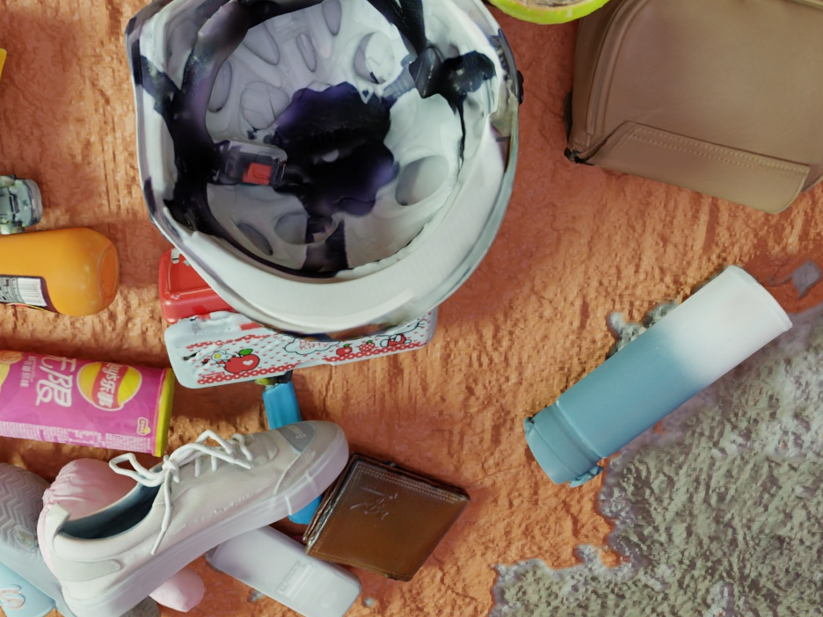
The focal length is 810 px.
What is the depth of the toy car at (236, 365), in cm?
64.6
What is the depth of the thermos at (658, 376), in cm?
65.3
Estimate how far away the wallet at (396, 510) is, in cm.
71.0
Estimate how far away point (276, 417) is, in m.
0.684
